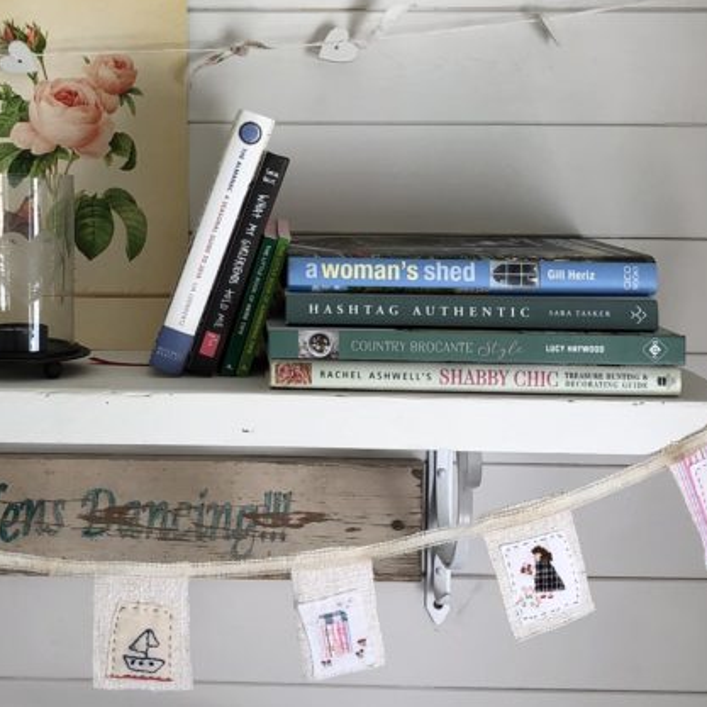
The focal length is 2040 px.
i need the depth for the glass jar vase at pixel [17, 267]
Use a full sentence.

The depth of the glass jar vase at pixel [17, 267] is 141.2 centimetres.

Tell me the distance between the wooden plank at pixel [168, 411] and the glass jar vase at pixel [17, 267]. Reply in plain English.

Straight-line distance, the wooden plank at pixel [168, 411] to the glass jar vase at pixel [17, 267]: 16.1 centimetres.

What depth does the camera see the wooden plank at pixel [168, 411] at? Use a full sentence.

The wooden plank at pixel [168, 411] sits 133.2 centimetres from the camera.

